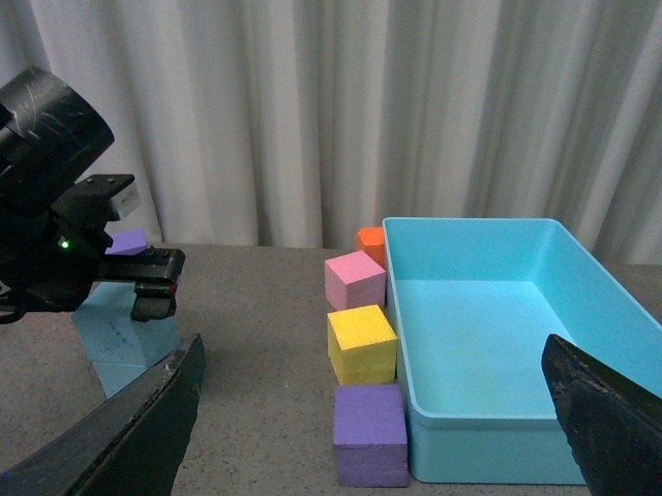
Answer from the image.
(1) To get my fingers lined up with the purple cube located at x=368, y=417, which way and how far do I move sideways in cm? A rough figure will do.
Solution: right 2
(2) What distance along the pointing axis separates the jaws from the purple cube located at x=368, y=417 in cm? A rough figure will do. Just the number.
Solution: 15
(3) Gripper-frame vertical error to the purple cube located at x=368, y=417 in cm? A rough figure will do.
Solution: down 21
